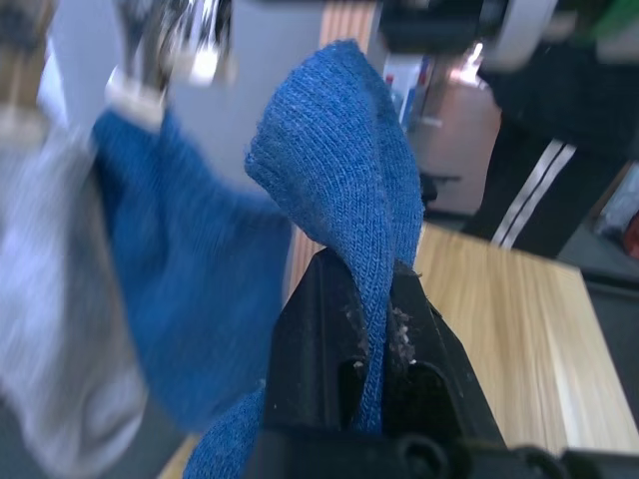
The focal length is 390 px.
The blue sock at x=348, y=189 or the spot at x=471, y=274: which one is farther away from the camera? spot at x=471, y=274
